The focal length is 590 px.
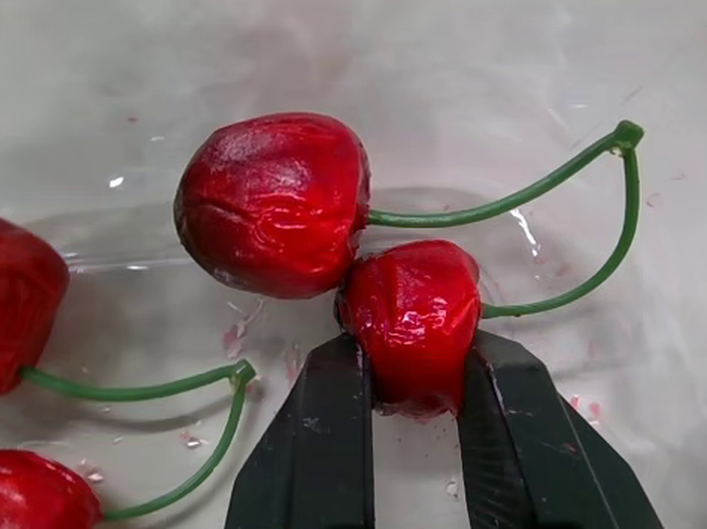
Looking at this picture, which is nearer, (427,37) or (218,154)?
(218,154)

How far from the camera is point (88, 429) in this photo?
0.103m

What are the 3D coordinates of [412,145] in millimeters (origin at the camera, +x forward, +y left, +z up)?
(121, -12, 24)

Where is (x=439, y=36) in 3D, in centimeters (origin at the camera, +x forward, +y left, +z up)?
(12.7, -1.8, 4.8)

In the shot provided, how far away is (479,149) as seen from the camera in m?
0.123

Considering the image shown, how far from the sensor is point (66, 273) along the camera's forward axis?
4.16 inches

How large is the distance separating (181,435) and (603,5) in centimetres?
12.7

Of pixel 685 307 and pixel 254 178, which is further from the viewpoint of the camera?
pixel 685 307

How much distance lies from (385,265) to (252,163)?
0.083ft

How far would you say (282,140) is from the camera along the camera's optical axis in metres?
0.090

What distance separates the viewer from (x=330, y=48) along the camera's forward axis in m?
0.124

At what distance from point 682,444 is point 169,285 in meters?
0.102

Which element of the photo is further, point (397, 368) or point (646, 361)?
point (646, 361)

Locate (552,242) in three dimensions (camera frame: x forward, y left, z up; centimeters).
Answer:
(11.6, -4.0, 0.4)

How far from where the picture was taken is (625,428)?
0.108m

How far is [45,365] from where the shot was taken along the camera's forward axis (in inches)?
4.15

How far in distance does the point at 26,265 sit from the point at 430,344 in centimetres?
6.8

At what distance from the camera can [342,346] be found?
0.283ft

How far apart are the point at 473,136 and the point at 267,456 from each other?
8.2 cm

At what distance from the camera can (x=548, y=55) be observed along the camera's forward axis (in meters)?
0.128

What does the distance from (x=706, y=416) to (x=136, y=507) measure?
0.107 metres
